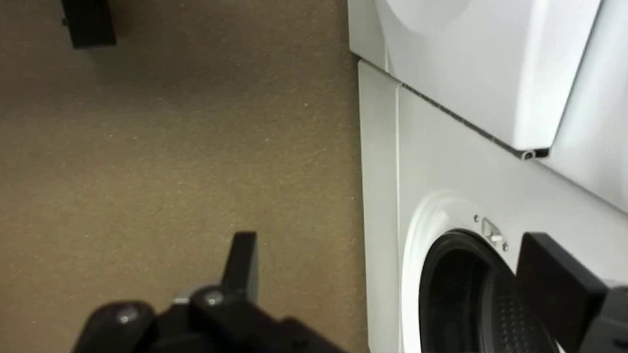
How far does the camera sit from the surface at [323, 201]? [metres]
The surface at [323, 201] sits about 1.089 m away.
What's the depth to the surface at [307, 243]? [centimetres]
The depth is 112.2 cm.
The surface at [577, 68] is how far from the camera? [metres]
0.271 m from the camera.
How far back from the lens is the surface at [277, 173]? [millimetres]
1052 mm.
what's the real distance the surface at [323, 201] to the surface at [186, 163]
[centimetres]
About 31.2 cm.
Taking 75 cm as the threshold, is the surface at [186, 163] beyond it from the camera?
Yes.
